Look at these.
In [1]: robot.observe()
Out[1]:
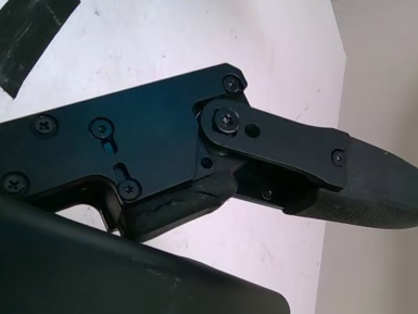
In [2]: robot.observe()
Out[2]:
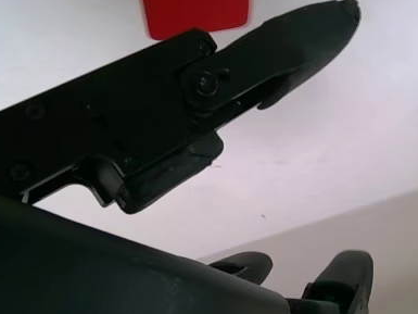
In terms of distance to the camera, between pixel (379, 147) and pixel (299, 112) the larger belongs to pixel (379, 147).
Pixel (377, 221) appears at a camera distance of 0.666 metres.
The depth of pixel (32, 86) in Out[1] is 0.249 metres.
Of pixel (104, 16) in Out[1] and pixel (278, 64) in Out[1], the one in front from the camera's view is pixel (104, 16) in Out[1].
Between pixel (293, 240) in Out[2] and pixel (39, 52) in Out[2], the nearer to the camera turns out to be pixel (39, 52) in Out[2].
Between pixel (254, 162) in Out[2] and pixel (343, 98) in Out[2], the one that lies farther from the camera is pixel (254, 162) in Out[2].
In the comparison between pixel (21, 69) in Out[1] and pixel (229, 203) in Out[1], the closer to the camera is pixel (21, 69) in Out[1].
